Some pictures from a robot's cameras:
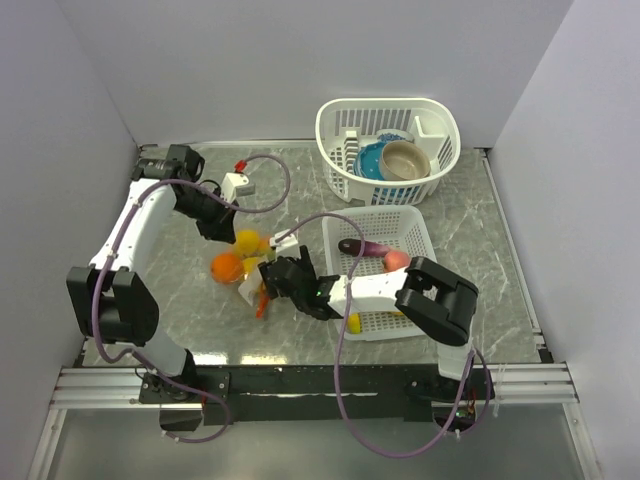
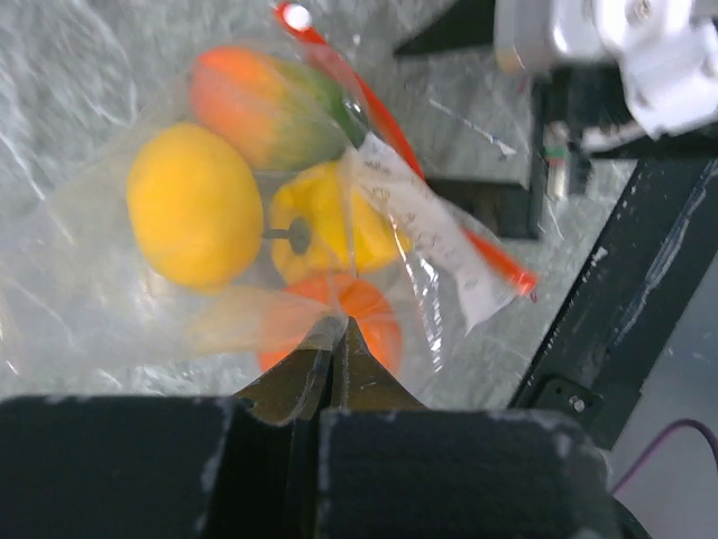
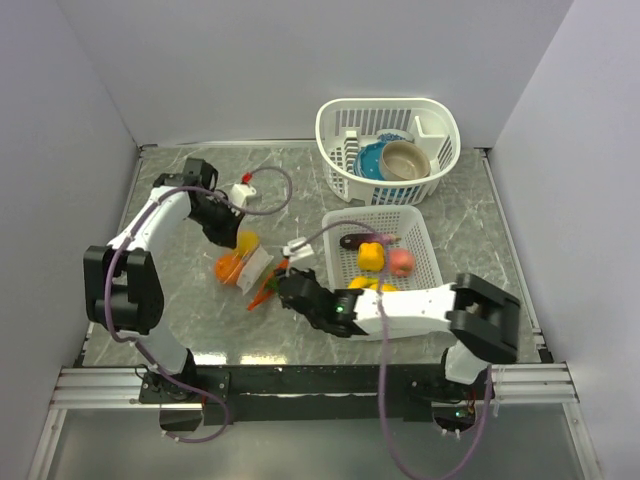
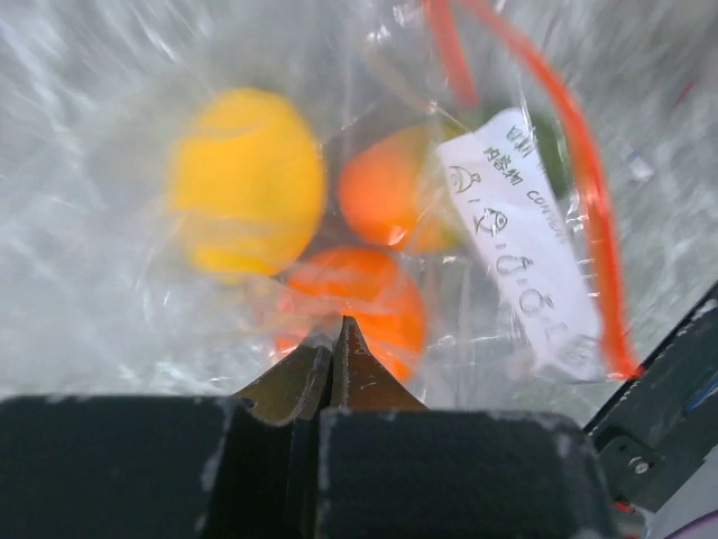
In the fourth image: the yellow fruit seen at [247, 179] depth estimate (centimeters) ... 22.3
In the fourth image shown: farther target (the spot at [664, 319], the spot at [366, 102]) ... spot at [664, 319]
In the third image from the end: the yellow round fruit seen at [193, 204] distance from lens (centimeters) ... 27.8
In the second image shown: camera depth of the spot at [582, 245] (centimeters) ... 37.3
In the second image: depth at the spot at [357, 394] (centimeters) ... 8.2
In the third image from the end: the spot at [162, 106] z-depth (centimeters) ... 27.3
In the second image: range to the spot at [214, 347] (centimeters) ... 31.6
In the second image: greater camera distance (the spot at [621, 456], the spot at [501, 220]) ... spot at [621, 456]
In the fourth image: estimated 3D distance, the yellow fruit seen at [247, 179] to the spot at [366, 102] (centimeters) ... 7.4
